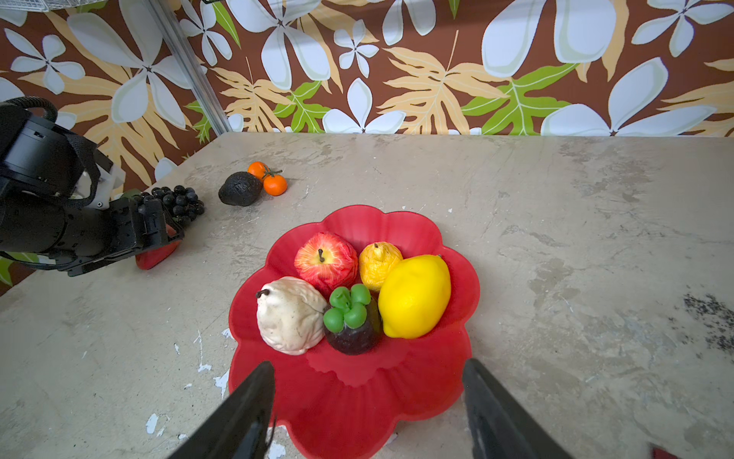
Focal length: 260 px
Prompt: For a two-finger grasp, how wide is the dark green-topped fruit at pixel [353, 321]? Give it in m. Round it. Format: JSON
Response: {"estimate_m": 0.05}

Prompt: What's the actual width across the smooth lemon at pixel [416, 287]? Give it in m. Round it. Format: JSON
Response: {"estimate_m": 0.07}

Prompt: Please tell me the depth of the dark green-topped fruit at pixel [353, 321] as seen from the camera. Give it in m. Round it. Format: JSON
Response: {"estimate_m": 0.23}

